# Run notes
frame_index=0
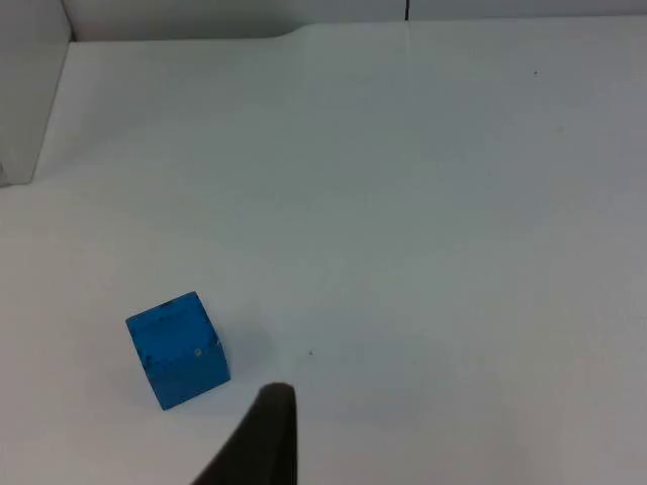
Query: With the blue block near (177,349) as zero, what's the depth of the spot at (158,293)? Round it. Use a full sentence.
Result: How much farther the spot at (158,293) is than the blue block near (177,349) from the camera: 4 inches.
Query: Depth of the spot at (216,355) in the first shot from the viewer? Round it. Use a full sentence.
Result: In camera coordinates, the spot at (216,355) in the first shot has a depth of 16 inches.
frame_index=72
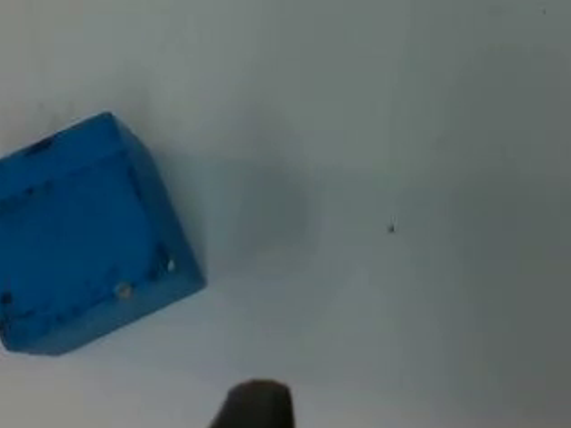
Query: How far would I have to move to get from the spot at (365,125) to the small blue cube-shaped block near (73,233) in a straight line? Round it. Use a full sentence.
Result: Going straight from the spot at (365,125) to the small blue cube-shaped block near (73,233) covers 4 inches.
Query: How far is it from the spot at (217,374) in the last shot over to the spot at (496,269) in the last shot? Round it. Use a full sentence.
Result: The actual distance between the spot at (217,374) in the last shot and the spot at (496,269) in the last shot is close to 4 inches.
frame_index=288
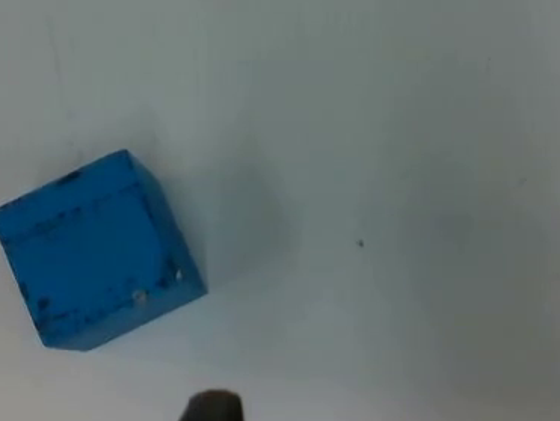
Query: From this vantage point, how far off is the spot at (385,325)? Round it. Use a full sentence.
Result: The spot at (385,325) appears at a camera distance of 13 inches.
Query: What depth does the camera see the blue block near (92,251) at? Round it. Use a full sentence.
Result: From the lens, the blue block near (92,251) is about 12 inches away.
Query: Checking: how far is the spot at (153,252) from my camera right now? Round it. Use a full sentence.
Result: In this image, the depth of the spot at (153,252) is roughly 12 inches.
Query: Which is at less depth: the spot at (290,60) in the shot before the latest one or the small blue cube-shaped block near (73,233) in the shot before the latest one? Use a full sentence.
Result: In the depth comparison of the spot at (290,60) in the shot before the latest one and the small blue cube-shaped block near (73,233) in the shot before the latest one, the closer one is the small blue cube-shaped block near (73,233) in the shot before the latest one.
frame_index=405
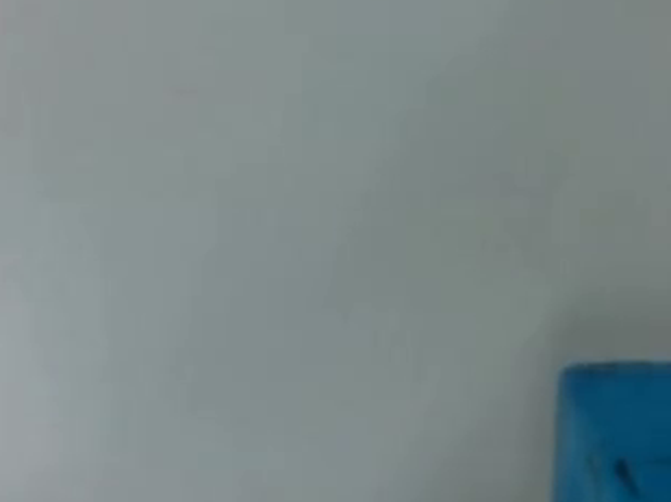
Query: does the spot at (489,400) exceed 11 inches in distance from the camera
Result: Nope
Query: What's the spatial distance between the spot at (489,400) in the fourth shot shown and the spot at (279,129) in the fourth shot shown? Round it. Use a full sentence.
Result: The straight-line distance between the spot at (489,400) in the fourth shot shown and the spot at (279,129) in the fourth shot shown is 2 inches.
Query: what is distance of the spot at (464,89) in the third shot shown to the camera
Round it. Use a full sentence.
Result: The spot at (464,89) in the third shot shown sits 14 inches from the camera.
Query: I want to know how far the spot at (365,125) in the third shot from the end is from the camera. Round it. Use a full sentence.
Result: The spot at (365,125) in the third shot from the end lies at roughly 14 inches from the camera.
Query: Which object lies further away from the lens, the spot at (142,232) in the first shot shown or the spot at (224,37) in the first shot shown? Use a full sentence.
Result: Between the spot at (142,232) in the first shot shown and the spot at (224,37) in the first shot shown, the object deeper in the scene is the spot at (224,37) in the first shot shown.
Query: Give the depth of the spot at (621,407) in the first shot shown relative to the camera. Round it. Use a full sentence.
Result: The distance between the lens and the spot at (621,407) in the first shot shown is 16 inches.
